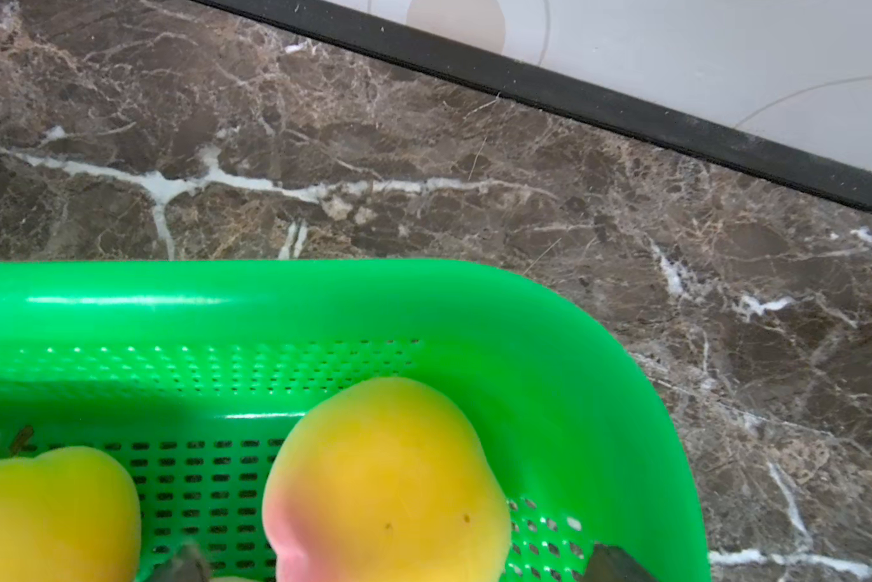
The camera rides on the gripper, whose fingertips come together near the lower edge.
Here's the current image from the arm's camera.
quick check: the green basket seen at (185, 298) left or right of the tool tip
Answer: left
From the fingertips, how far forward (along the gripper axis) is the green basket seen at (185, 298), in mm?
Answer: roughly 32 mm
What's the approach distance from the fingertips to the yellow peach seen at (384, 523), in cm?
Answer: roughly 1.7 cm
